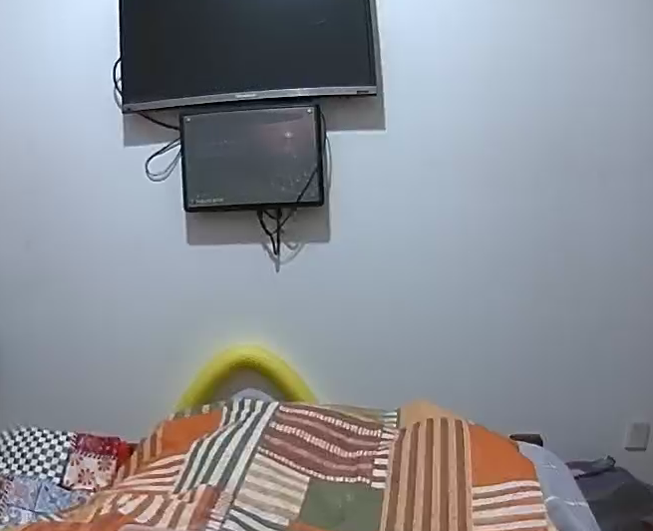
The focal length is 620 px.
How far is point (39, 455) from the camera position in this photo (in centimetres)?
113.9

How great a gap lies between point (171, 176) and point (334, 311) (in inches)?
24.35

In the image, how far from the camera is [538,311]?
69.93 inches

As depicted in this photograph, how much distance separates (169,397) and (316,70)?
3.488 ft

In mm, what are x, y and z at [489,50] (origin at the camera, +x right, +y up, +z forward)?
(489, 654, 1727)

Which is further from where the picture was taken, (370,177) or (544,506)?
(370,177)

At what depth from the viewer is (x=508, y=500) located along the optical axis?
0.763 meters

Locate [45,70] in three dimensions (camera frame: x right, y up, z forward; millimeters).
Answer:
(-854, 661, 1758)

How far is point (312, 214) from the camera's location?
5.804ft

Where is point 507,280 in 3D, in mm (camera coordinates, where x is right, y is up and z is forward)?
(533, -29, 1770)

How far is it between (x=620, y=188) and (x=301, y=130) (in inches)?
38.13

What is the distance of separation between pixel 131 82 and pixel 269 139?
1.455ft

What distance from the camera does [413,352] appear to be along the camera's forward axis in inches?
70.53

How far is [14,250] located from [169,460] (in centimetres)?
125.5

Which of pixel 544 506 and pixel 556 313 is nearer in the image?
pixel 544 506

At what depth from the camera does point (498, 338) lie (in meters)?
1.785

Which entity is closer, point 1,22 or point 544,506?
point 544,506

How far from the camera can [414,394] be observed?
5.906 feet

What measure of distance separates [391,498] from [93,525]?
40.4 centimetres

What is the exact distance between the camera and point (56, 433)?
1.187 meters

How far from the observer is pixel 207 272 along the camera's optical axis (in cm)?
178.8
